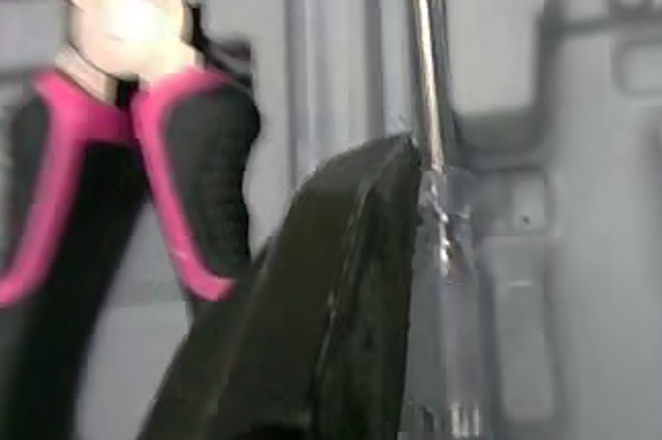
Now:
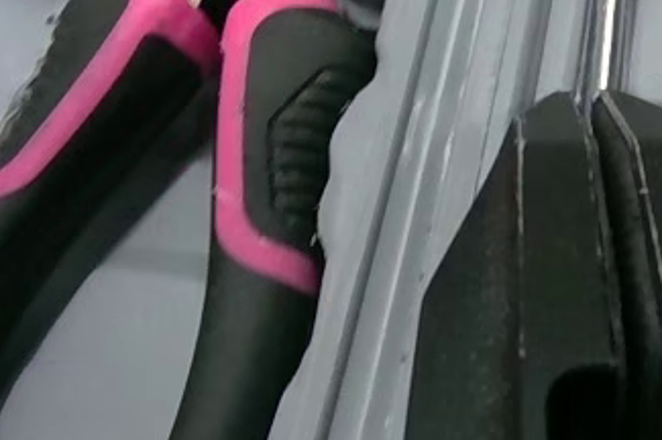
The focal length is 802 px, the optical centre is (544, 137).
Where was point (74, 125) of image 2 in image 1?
[50, 225]
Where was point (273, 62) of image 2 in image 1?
[181, 145]
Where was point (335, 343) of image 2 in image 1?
hidden
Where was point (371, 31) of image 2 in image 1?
[248, 86]
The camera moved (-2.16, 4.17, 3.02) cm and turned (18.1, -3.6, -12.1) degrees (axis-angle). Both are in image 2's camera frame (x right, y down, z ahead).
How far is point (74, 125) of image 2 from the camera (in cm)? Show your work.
Same point in image 1: (50, 225)
Lens distortion: too large to triangulate
Depth ≈ 10.2 cm
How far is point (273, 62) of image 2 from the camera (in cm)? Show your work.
Same point in image 1: (181, 145)
Lens distortion: small
Without the rotation = (181, 145) rotated by (-18.1, 3.6, 12.1) degrees = (207, 328)
Shift in y = 328 - 62 = 266 px
Pixels from centre = 328 - 137 = 191 px
Depth = (focal length · move down - pixels from centre · move ahead) / shift = (802 · 4.17 - 191 · 3.02) / 266 = (3344.34 - 576.82) / 266 = 2767.52 / 266 = 10.4 cm
